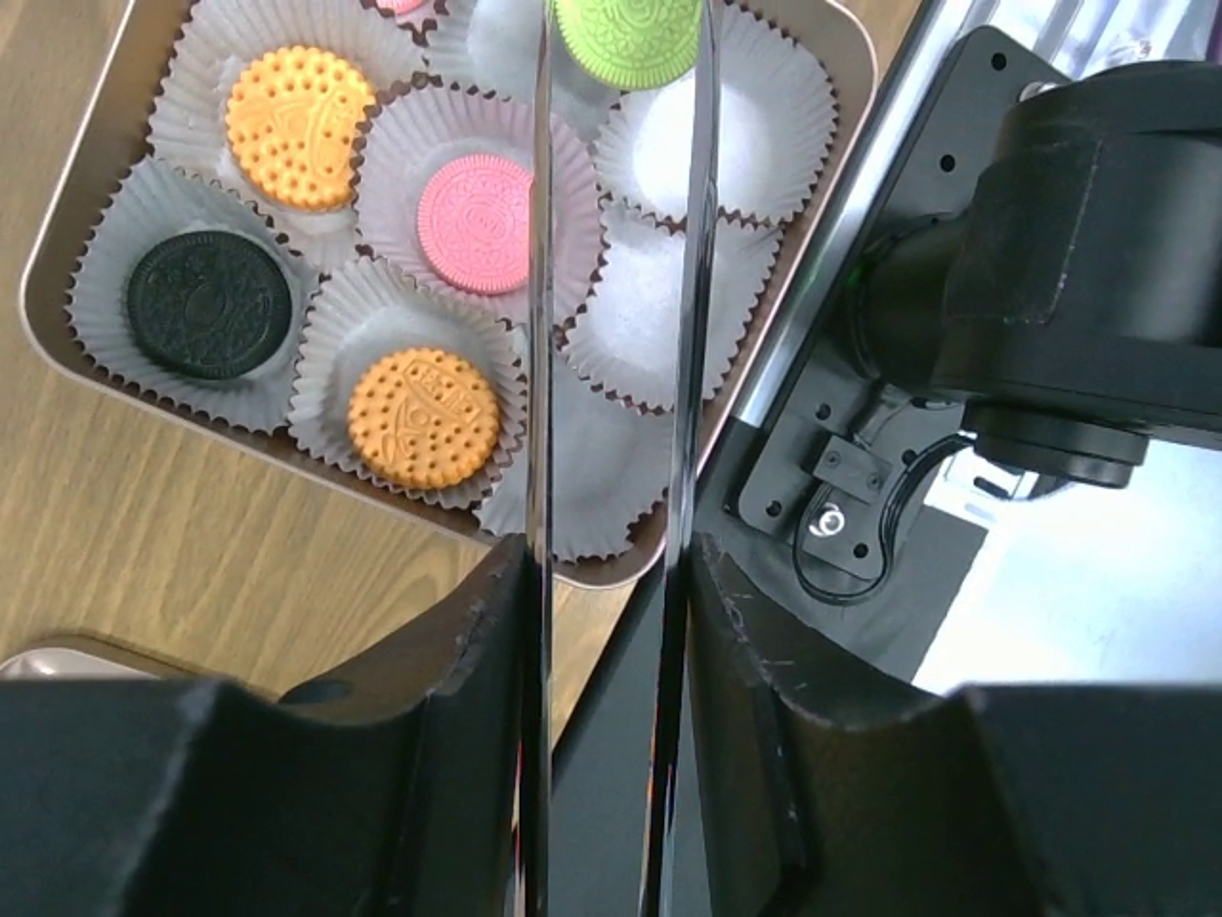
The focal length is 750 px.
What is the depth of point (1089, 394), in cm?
15.1
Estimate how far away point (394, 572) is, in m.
0.27
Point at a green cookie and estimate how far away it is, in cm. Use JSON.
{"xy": [625, 39], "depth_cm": 19.2}
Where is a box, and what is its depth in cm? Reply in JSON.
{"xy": [62, 232], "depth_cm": 19.2}
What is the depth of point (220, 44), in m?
0.22
